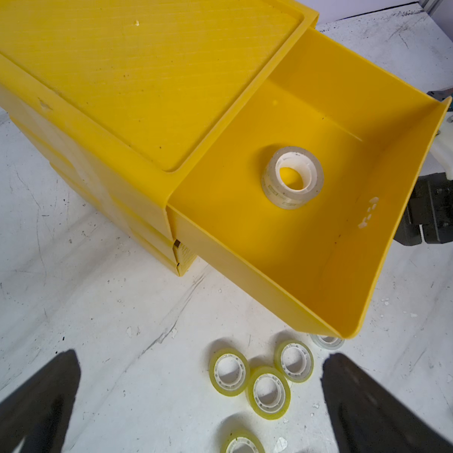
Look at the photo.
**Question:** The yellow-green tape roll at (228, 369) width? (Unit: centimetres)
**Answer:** Best guess: 4.6 centimetres.

